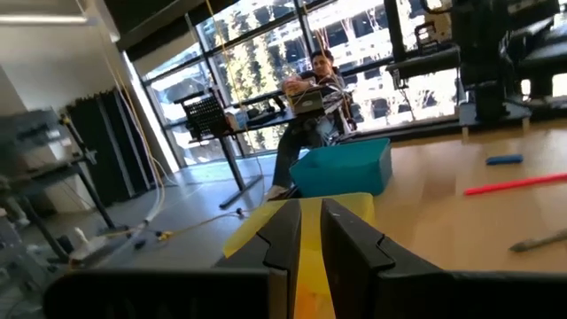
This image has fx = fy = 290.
What's the range from the camera to the point at (495, 18)?
About 0.43 m from the camera.

From the camera's point of view, which is nearer: the point at (489, 262) or the point at (337, 45)?
It's the point at (489, 262).

hey which is further back, the point at (443, 249) or the point at (318, 101)
The point at (318, 101) is further away.

If you measured from the camera, how much farther would the point at (50, 89) be than the point at (86, 260)?
Close to 1.12 m.

Please estimate how far the point at (318, 101) lies from the point at (495, 18).
The distance is about 1.76 m.

